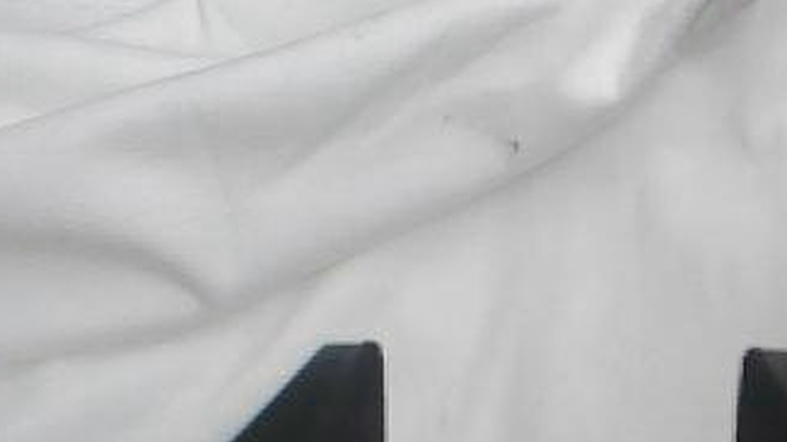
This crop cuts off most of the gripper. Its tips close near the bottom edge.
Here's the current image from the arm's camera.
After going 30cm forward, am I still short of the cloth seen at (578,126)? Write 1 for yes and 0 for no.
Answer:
0
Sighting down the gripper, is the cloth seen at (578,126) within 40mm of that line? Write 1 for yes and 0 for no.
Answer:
1
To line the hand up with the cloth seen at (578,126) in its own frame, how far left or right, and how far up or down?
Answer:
0.6cm right, 2.4cm down
